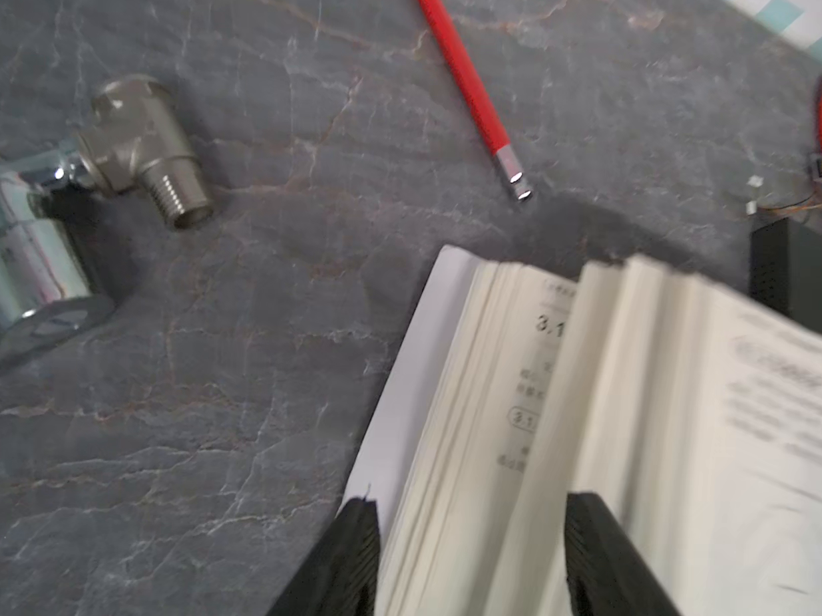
- If the photo were mistakenly rotated 180 degrees and then flipped top-to-bottom, which side of centre would the chrome faucet be on, left or right?
= right
- If this photo were rotated a quarter turn clockwise, which part would the chrome faucet end up in, bottom or top?
= top
- For the slowest grab of the book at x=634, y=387, should the gripper parked at the right or left edge of the picture be used?
= left
- In the camera view, is neither 'the gripper is right of the book' nor 'the book is left of the gripper' false?
= no
